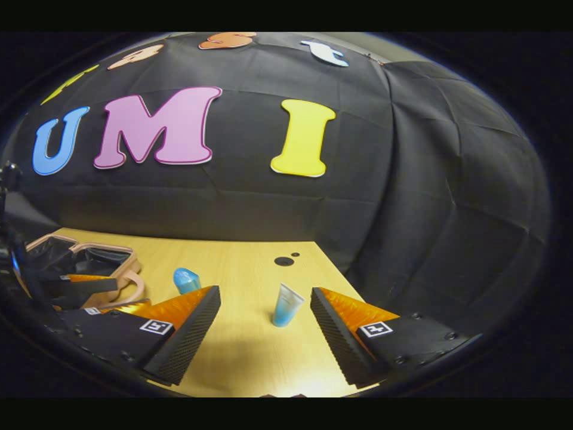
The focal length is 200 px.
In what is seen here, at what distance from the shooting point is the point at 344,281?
1.520 ft

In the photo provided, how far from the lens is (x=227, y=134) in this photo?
437 mm

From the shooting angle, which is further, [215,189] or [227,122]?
[215,189]

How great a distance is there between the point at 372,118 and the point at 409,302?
2.631 ft

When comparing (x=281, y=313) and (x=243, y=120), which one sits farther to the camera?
(x=243, y=120)

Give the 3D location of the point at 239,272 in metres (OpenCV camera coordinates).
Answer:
(-0.114, 0.162, 0.439)

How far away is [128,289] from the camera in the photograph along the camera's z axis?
266 millimetres

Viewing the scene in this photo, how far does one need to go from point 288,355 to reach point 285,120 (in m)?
0.604

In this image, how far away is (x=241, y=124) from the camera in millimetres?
438

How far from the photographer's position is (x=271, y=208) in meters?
0.572

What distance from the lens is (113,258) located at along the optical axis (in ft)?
1.005

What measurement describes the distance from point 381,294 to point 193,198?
2.664 feet

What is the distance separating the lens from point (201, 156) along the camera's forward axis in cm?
43.6

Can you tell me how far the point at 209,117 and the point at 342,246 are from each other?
691 mm

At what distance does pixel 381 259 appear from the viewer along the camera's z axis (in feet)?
2.254

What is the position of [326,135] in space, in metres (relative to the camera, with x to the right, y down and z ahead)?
(0.129, -0.275, 0.525)

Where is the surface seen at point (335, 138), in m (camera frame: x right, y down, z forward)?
(0.160, -0.272, 0.539)

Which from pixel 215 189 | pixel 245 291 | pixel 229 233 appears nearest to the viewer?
pixel 245 291

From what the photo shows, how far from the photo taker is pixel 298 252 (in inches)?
23.55

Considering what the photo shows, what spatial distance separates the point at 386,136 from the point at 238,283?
2.460ft

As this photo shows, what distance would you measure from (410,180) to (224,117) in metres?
0.673

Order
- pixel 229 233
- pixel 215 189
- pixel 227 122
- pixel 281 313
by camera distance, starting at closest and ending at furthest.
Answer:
pixel 281 313 → pixel 227 122 → pixel 215 189 → pixel 229 233
